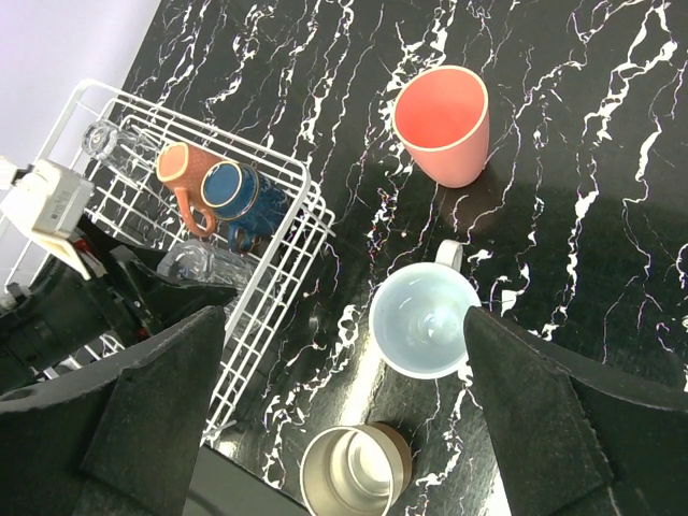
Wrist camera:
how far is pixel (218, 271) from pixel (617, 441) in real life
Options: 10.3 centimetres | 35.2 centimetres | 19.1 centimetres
35.2 centimetres

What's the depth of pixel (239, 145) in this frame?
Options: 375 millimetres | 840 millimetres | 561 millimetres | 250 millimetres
561 millimetres

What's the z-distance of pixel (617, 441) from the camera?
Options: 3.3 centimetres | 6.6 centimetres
6.6 centimetres

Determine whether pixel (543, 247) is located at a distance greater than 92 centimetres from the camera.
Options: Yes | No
No

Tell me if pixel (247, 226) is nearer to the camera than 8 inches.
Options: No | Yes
No

